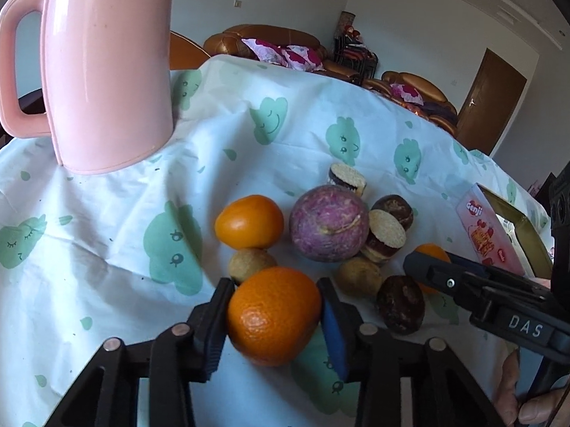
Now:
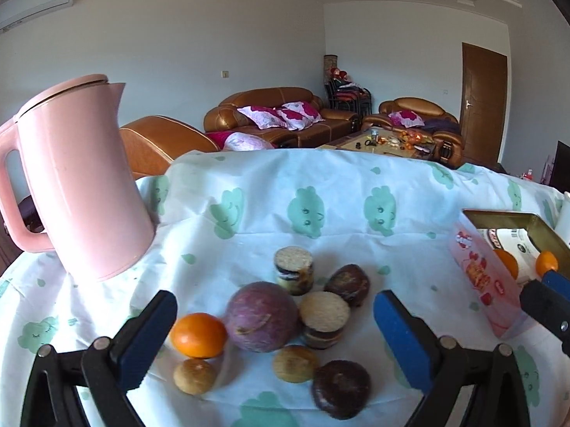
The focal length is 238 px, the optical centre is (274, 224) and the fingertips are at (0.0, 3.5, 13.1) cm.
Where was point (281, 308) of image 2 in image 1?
[365, 213]
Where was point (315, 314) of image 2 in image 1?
[381, 229]
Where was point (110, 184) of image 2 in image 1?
[146, 63]
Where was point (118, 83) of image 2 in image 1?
out of view
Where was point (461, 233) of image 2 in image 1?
[472, 202]
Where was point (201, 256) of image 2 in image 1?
[241, 155]
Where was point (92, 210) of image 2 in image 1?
[118, 84]
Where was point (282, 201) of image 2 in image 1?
[322, 123]
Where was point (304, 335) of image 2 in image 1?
[366, 249]
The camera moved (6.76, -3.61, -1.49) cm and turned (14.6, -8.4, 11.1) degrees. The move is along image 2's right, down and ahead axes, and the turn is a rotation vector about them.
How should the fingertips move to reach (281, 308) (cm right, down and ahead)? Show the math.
Same point in image 1: (365, 213)
Lens distortion: small
Without the rotation = (365, 213) rotated by (-14.6, 8.4, -11.1) degrees = (411, 253)
Disparity in x = 411 - 281 = 130 px
Pixels from centre = 411 - 274 = 137 px
Depth = (focal length × move right - pixels from centre × move ahead) / disparity = (238 × 6.76 - 137 × (-1.49)) / 130 = (1608.88 - (-204.13)) / 130 = 1813.01 / 130 = 13.9 cm
Right of the camera ≈ 0.5 cm
Down from the camera ≈ 5.1 cm
Offset = (right, down, depth) - fingertips = (0.5, 5.1, 13.9) - (0.0, 3.5, 13.1) = (0.5, 1.6, 0.8) cm
If I closed now, would that point be between the fingertips? no
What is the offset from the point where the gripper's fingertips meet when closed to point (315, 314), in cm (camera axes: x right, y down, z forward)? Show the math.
Same point in image 1: (381, 229)
Lens distortion: small
Without the rotation = (381, 229) rotated by (-14.6, 8.4, -11.1) degrees = (435, 267)
Disparity in x = 435 - 315 = 120 px
Pixels from centre = 435 - 274 = 161 px
Depth = (focal length × move right - pixels from centre × move ahead) / disparity = (238 × 6.76 - 161 × (-1.49)) / 120 = (1608.88 - (-239.89)) / 120 = 1848.77 / 120 = 15.4 cm
Right of the camera ≈ 2.8 cm
Down from the camera ≈ 6.2 cm
Offset = (right, down, depth) - fingertips = (2.8, 6.2, 15.4) - (0.0, 3.5, 13.1) = (2.8, 2.7, 2.3) cm
If I closed now, would that point be between the fingertips? no
